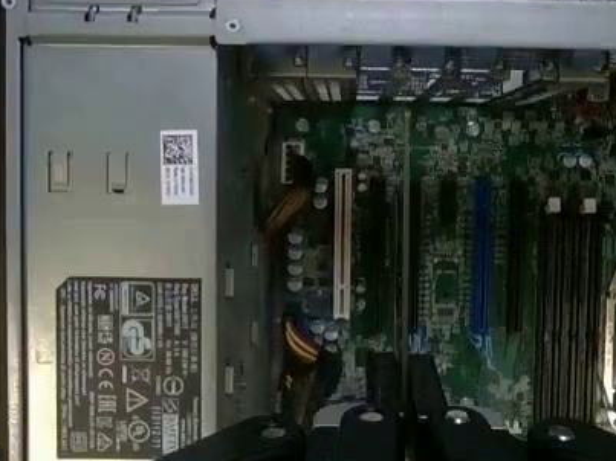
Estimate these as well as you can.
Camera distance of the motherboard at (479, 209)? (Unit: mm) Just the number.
348
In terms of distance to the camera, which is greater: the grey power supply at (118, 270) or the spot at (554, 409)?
spot at (554, 409)
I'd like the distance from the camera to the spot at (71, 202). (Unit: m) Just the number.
0.212
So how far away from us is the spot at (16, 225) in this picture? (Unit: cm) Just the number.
21.3
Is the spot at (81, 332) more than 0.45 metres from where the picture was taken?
no
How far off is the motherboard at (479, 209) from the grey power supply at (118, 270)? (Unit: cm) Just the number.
21.5
